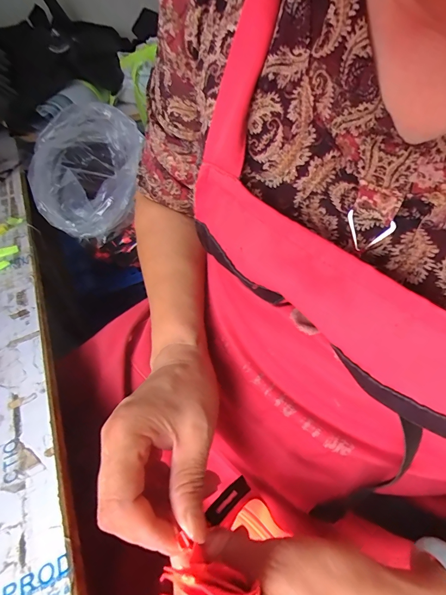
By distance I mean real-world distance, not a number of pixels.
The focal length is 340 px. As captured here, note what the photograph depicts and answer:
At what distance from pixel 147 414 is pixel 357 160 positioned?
186 mm

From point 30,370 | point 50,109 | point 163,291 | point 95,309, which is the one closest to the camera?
point 163,291

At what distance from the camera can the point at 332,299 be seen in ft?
0.548

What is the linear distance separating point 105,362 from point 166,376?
0.783ft

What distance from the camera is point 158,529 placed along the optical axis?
188mm

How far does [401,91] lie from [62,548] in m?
0.382

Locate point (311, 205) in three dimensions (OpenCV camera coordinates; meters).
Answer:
(0.051, -0.053, 0.197)

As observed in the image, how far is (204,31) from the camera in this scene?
0.666 feet

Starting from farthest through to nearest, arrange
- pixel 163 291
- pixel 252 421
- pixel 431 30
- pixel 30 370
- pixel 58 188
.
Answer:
1. pixel 58 188
2. pixel 30 370
3. pixel 163 291
4. pixel 252 421
5. pixel 431 30

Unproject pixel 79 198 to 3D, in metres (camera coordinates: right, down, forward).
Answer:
(-0.280, -0.194, 0.665)

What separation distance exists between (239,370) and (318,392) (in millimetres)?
62

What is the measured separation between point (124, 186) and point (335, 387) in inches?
21.49

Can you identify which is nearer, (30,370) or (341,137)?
(341,137)

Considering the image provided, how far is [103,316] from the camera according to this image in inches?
31.12

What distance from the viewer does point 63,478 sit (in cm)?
31.0

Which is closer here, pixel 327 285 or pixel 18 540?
pixel 327 285

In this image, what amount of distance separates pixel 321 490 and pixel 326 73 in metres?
0.265

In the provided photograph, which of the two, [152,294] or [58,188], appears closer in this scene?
[152,294]

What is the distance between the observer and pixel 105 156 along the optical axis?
798 millimetres

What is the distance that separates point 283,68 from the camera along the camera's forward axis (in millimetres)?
181

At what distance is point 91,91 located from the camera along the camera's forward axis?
117.8 centimetres

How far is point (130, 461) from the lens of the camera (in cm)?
19.2

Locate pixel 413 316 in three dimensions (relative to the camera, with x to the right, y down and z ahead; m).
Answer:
(0.085, 0.008, 0.151)
